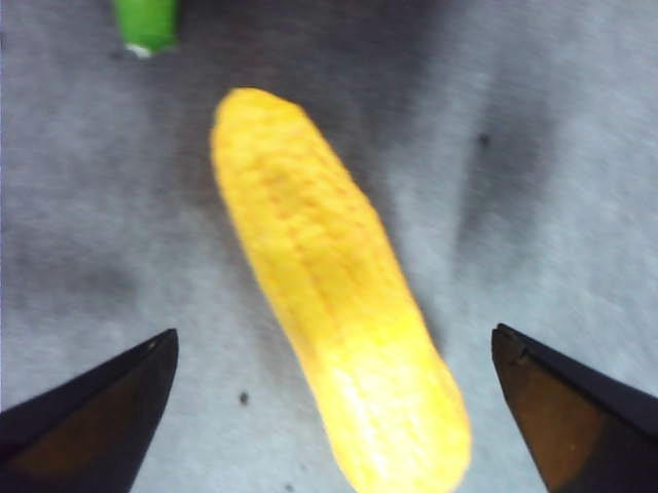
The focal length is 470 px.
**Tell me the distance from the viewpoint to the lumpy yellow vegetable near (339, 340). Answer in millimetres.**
Somewhere near 122 millimetres.

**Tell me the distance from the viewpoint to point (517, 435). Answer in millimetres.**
Somewhere near 196 millimetres.

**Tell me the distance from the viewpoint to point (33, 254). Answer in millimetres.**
Somewhere near 135 millimetres.

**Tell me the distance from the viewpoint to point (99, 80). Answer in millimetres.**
Somewhere near 132 millimetres.

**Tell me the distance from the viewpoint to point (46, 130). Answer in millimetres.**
Somewhere near 131 millimetres.

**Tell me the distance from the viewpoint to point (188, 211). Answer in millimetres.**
Somewhere near 145 millimetres.

